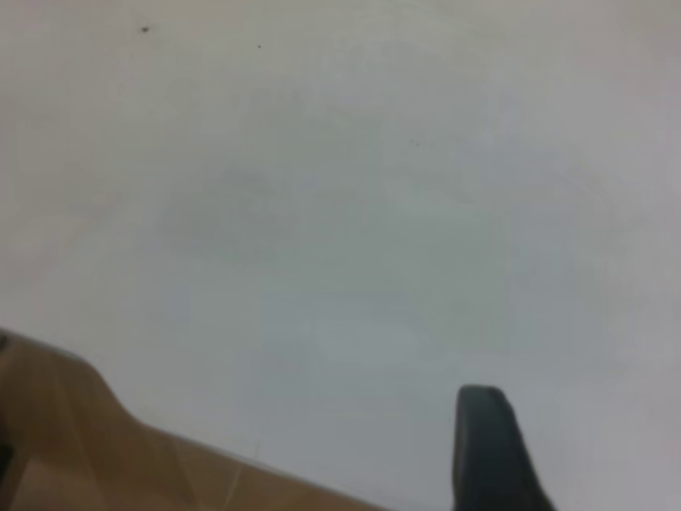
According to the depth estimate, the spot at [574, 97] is 0.52 m from the camera.
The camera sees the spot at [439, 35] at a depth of 0.53 m.
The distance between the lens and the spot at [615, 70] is 0.53 m.
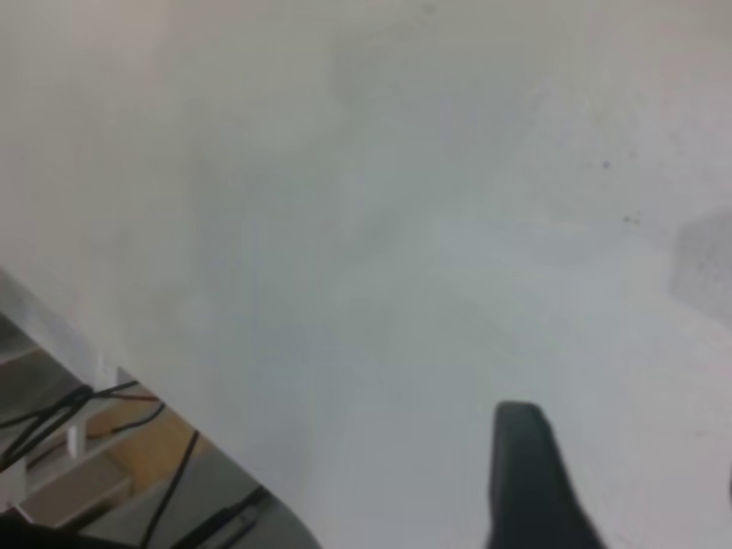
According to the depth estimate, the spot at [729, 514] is 0.20 m from the camera.
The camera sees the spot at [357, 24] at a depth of 0.22 m.
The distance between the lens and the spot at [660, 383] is 0.20 m.
